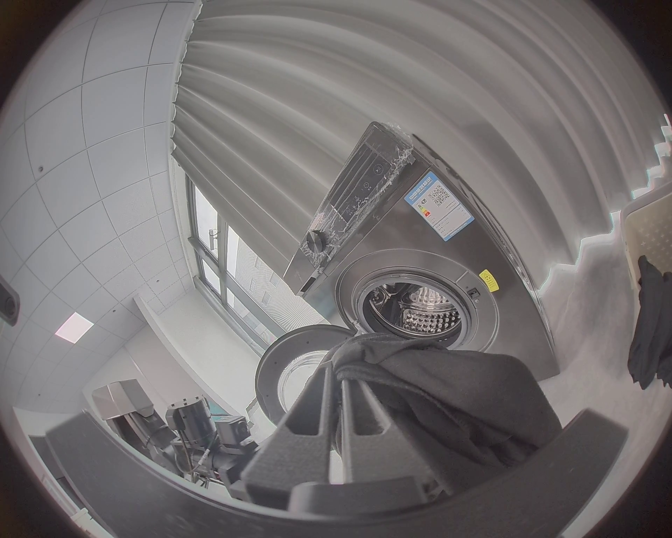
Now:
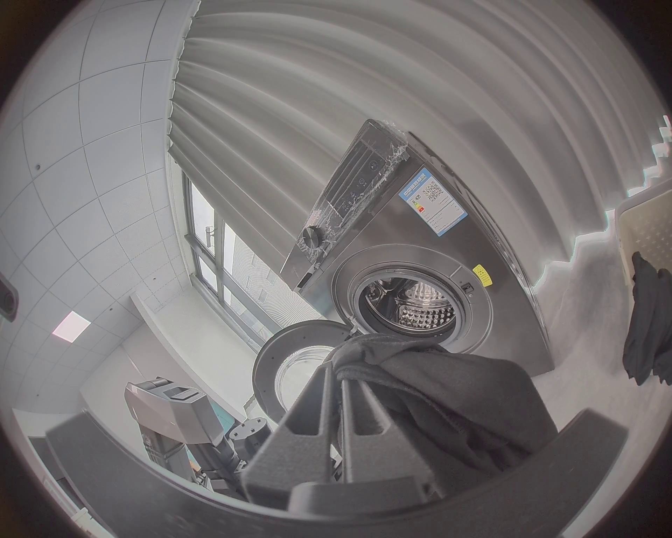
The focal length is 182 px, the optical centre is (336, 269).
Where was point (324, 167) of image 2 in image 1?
[327, 169]
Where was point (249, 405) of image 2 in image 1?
[251, 407]
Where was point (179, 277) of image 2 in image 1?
[182, 279]
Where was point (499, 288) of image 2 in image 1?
[505, 293]
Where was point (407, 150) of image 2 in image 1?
[413, 153]
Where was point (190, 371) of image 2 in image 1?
[193, 373]
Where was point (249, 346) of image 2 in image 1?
[252, 349]
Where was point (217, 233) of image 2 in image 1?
[220, 236]
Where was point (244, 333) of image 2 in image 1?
[247, 336]
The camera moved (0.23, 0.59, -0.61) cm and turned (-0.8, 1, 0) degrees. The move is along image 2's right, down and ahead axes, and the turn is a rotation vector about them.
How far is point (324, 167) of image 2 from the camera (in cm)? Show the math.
In image 1: (327, 169)
Lens distortion: too large to triangulate
Depth ≈ 80.9 cm
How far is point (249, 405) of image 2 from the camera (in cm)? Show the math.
In image 1: (251, 407)
Lens distortion: too large to triangulate
Depth ≈ 268.4 cm
